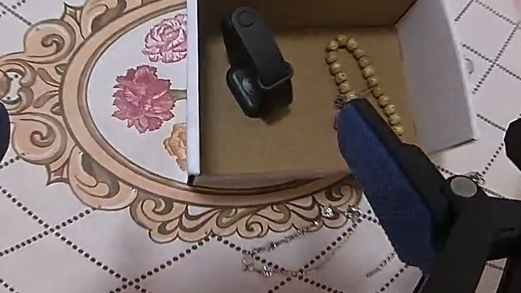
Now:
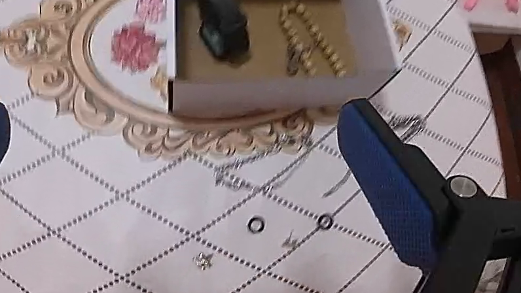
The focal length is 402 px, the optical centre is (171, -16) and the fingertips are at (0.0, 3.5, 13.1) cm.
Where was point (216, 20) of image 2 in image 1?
[252, 69]
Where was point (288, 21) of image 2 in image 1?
[336, 63]
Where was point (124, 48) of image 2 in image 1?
[130, 98]
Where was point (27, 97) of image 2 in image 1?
[12, 161]
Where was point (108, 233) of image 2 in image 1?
out of view
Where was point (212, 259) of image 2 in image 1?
out of view
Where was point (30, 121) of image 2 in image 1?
[17, 192]
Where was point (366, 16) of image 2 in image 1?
[435, 59]
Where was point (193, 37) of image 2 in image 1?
[218, 83]
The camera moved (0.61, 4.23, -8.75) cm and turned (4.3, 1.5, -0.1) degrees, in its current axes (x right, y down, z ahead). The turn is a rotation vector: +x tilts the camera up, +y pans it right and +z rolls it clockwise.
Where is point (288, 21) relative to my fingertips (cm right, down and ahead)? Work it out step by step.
In image 1: (336, 63)
Lens distortion: significant, but it mostly cancels in the depth
Corrected for the turn = (336, 63) rotated by (-4.3, -1.5, 0.1) degrees = (326, 94)
Disparity in y = 94 - 21 = 73 px
Pixels from centre = 94 - (-16) = 110 px
Depth = (focal length * move down - pixels from centre * move ahead) / disparity = (402 * 4.23 - 110 * (-8.75)) / 73 = (1700.46 - (-962.5)) / 73 = 2662.96 / 73 = 36.5 cm
Right of the camera ~ 10.9 cm
Down from the camera ~ 3.5 cm
Offset = (right, down, depth) - fingertips = (10.9, 3.5, 36.5) - (0.0, 3.5, 13.1) = (10.9, 0.0, 23.4) cm
Between the fingers? no
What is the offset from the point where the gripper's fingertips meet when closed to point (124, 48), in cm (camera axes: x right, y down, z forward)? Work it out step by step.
In image 1: (130, 98)
Lens distortion: small
Corrected for the turn = (130, 98) rotated by (-4.3, -1.5, 0.1) degrees = (118, 132)
Disparity in y = 132 - 48 = 84 px
Pixels from centre = 132 - (-16) = 148 px
Depth = (focal length * move down - pixels from centre * move ahead) / disparity = (402 * 4.23 - 148 * (-8.75)) / 84 = (1700.46 - (-1295)) / 84 = 2995.46 / 84 = 35.7 cm
Right of the camera = (x - centre x) * depth / focal length = (124 - 171) * 35.7 / 402 = -4.2 cm
Down from the camera = (y - centre y) * depth / focal length = (48 - (-16)) * 35.7 / 402 = 5.7 cm
Offset = (right, down, depth) - fingertips = (-4.2, 5.7, 35.7) - (0.0, 3.5, 13.1) = (-4.2, 2.2, 22.6) cm
Between the fingers? no
